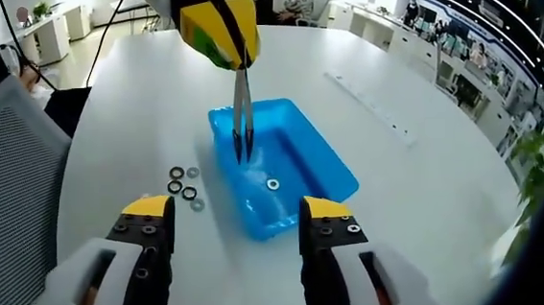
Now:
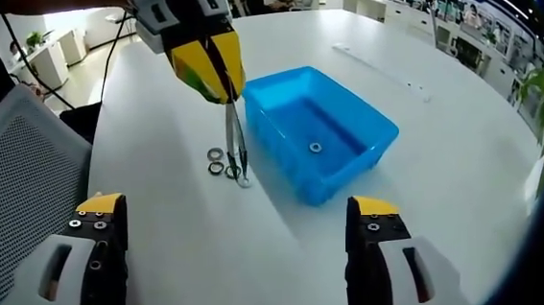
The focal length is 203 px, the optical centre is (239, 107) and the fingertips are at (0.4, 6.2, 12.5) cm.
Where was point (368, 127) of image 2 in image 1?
[330, 174]
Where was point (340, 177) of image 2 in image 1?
[290, 222]
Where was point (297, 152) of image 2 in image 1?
[253, 187]
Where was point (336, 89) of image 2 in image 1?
[307, 128]
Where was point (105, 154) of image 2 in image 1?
[81, 155]
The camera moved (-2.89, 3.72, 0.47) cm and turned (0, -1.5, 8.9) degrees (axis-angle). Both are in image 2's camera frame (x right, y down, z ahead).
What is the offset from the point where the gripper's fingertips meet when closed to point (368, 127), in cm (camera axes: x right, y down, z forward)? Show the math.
Match in image 1: (330, 174)
Lens distortion: too large to triangulate
Depth ~ 20.4 cm
Right of the camera ~ 15.3 cm
Down from the camera ~ 2.3 cm
From the fingertips = (right, down, depth) - fingertips = (15.3, 2.3, 20.4) - (0.4, 6.2, 12.5) = (14.9, -3.9, 7.9) cm
Between the fingers? no
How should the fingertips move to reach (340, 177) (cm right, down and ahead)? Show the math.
Match in image 1: (290, 222)
Lens distortion: too large to triangulate
Depth ~ 13.8 cm
Right of the camera ~ 7.9 cm
Down from the camera ~ 5.5 cm
From the fingertips = (right, down, depth) - fingertips = (7.9, 5.5, 13.8) - (0.4, 6.2, 12.5) = (7.5, -0.7, 1.3) cm
Between the fingers? no
